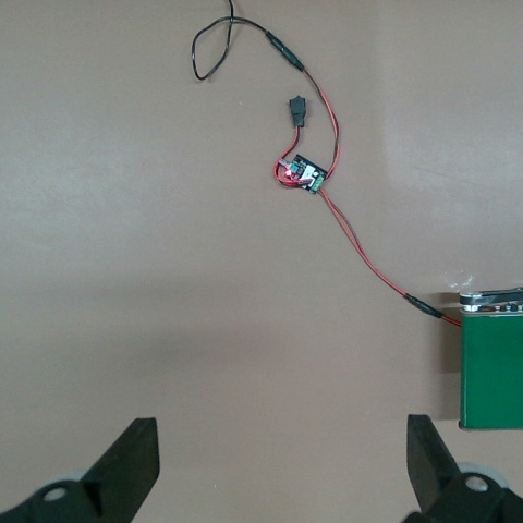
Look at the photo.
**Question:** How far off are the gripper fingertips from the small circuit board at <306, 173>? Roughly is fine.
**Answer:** Straight-line range from the fingertips to the small circuit board at <306, 173>: 17 inches.

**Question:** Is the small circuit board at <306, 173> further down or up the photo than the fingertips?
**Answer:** The small circuit board at <306, 173> is further up in the photo.

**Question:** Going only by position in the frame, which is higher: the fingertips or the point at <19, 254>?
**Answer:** The point at <19, 254> is higher in the frame.

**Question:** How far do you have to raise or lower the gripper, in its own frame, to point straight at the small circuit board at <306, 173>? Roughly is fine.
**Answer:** For the arm to point straight at the small circuit board at <306, 173>, its up/down shift in the gripper's own frame is 6 inches up.

